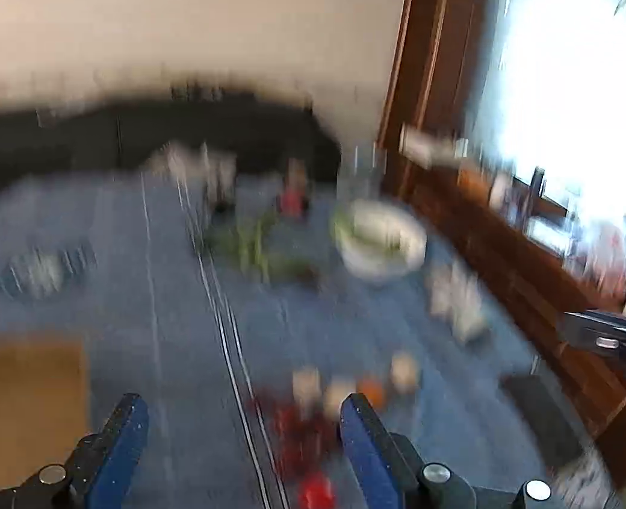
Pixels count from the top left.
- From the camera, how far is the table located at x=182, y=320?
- 15.6 inches
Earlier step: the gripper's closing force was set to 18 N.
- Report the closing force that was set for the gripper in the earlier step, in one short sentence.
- The gripper's closing force was set to 18 N.
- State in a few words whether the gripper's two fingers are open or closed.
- open, with fingers apart
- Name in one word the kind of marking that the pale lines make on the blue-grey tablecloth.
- stripes
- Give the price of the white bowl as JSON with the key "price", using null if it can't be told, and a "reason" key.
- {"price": null, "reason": "The price can't be told from the photo."}
